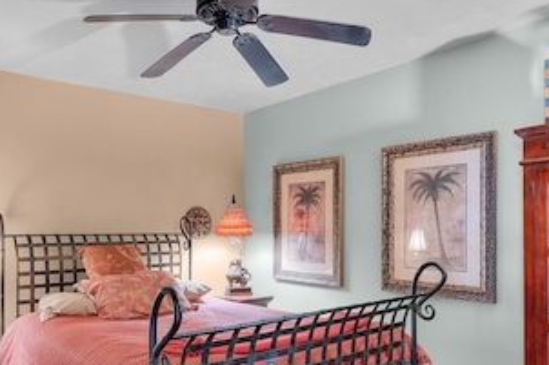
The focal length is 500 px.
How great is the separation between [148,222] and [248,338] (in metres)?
2.84

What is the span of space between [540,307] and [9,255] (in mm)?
3664

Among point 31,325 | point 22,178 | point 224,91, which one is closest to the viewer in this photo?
point 31,325

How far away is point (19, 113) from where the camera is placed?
3906 millimetres

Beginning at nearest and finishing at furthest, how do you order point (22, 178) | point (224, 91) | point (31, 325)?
1. point (31, 325)
2. point (22, 178)
3. point (224, 91)

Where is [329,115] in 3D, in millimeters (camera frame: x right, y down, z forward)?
(472, -587, 4675)

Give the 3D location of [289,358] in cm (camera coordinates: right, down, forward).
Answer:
(6, 80, 221)

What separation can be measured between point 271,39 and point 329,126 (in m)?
1.35

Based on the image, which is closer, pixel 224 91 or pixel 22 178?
pixel 22 178

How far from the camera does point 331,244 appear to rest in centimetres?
452

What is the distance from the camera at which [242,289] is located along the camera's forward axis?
15.6 ft

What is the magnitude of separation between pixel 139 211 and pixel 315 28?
9.25ft

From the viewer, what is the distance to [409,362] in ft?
9.49

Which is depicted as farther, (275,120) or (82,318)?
(275,120)

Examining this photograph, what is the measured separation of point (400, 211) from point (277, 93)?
1654mm

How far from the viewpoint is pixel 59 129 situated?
4121 mm

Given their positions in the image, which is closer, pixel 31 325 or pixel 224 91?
pixel 31 325

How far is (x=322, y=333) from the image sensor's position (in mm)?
2743

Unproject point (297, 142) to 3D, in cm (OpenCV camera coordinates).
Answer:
(19, -37, 496)

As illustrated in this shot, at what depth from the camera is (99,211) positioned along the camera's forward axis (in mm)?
4324

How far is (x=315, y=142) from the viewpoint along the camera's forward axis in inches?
188

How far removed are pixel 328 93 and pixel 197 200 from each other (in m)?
1.65

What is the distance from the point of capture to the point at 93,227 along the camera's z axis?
14.0 ft
